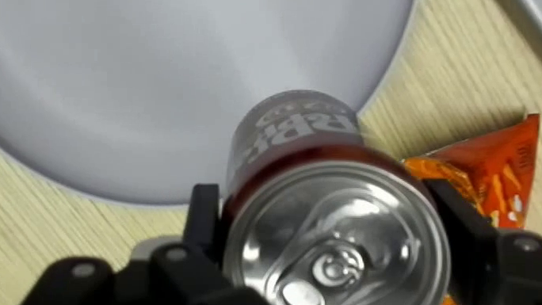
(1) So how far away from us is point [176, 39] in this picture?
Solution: Depth: 0.308 m.
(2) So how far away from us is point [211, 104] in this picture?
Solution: Depth: 0.322 m.
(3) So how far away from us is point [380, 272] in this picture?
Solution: Depth: 0.144 m.
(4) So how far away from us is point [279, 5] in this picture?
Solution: Depth: 0.308 m.
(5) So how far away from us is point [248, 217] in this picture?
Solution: Depth: 0.142 m.
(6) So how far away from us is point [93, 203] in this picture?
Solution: Depth: 0.338 m.
